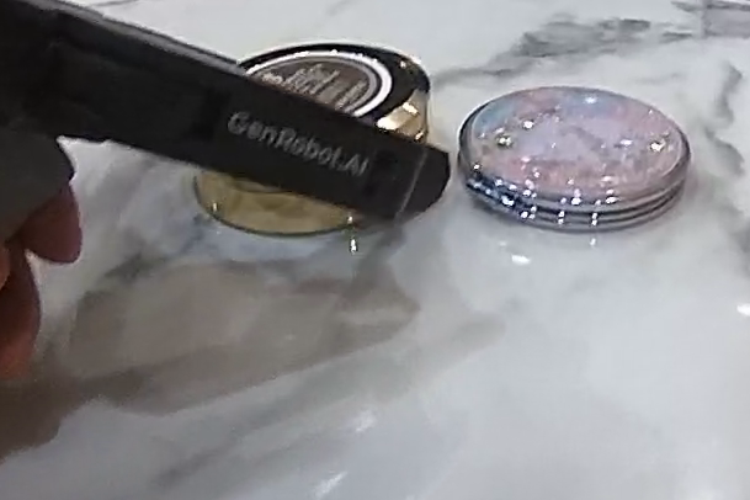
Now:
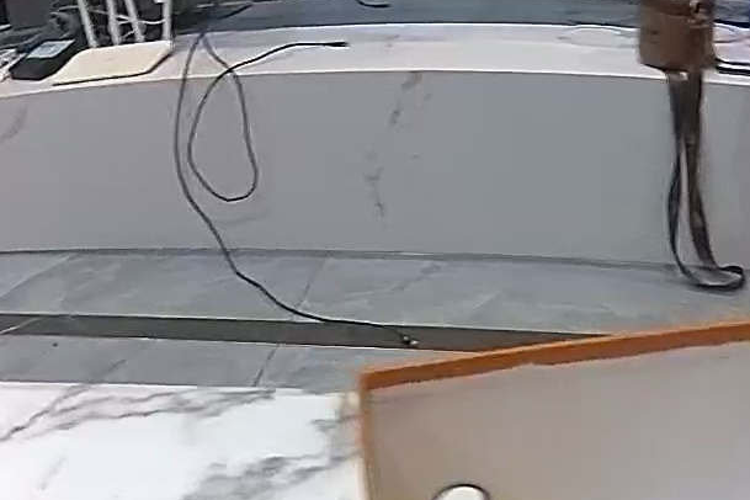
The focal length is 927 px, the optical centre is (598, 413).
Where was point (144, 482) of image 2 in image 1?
[461, 37]
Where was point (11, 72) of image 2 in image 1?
out of view
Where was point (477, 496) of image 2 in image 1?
out of view
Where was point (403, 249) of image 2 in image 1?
hidden
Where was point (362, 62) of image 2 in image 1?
out of view
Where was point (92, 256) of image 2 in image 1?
out of view
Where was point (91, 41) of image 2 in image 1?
out of view
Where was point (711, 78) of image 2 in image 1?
out of view
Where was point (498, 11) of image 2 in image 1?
out of view
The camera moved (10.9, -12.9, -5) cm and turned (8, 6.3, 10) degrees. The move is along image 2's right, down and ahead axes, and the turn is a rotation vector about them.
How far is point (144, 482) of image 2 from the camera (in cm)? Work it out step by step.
Same point in image 1: (461, 37)
Lens distortion: too large to triangulate
Depth: about 43.5 cm
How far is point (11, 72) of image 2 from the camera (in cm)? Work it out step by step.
Same point in image 1: out of view, so can't triangulate
Depth: about 130.1 cm
